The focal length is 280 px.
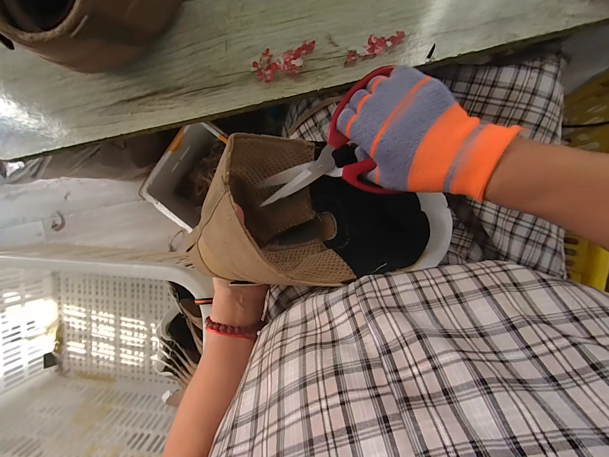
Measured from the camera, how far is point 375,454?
132 millimetres

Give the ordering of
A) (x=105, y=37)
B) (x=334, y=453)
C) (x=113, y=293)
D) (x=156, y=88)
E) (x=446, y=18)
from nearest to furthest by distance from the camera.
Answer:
(x=334, y=453)
(x=105, y=37)
(x=446, y=18)
(x=156, y=88)
(x=113, y=293)

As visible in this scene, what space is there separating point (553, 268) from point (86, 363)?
1.356 m

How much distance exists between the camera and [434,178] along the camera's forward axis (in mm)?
242

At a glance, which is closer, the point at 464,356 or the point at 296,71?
the point at 464,356

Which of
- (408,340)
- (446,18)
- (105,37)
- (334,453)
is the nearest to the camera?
(334,453)

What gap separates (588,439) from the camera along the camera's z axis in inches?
4.79

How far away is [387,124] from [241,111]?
178mm

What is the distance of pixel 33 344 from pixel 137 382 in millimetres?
378

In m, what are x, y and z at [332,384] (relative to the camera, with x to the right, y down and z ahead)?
(0.016, 0.089, 0.160)

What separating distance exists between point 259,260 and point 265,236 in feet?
0.383

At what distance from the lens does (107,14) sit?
0.690ft

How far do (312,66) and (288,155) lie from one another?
103 mm

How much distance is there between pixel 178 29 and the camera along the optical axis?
32.5 cm

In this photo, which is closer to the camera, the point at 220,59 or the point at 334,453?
the point at 334,453

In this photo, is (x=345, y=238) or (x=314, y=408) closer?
(x=314, y=408)

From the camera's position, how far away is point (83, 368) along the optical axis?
3.333 feet

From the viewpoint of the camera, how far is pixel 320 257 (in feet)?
0.952

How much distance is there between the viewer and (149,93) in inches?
12.93

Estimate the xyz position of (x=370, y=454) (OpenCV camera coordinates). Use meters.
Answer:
(0.031, 0.108, 0.133)

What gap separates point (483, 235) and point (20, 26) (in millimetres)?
492

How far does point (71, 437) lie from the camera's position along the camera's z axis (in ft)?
2.615

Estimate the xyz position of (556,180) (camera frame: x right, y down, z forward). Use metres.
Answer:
(0.189, -0.036, 0.209)
